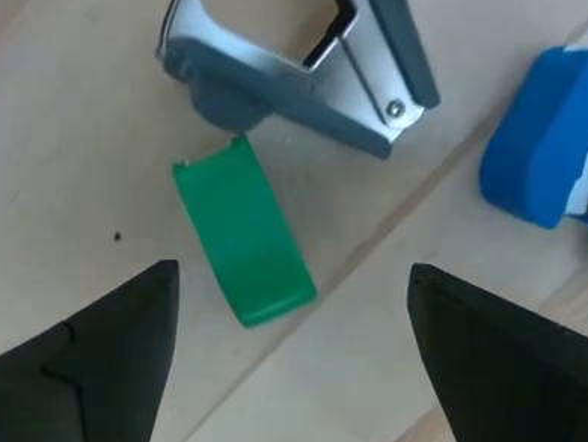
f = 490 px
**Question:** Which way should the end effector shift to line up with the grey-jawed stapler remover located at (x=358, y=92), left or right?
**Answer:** right

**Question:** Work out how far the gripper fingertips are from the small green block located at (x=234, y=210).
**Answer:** about 2.6 centimetres

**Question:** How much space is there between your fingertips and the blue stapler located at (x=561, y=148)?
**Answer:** about 6.1 centimetres

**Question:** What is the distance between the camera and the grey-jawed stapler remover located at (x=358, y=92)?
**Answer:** about 9.8 centimetres

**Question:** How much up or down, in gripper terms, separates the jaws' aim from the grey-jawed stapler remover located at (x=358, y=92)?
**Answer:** up: 4.1 centimetres

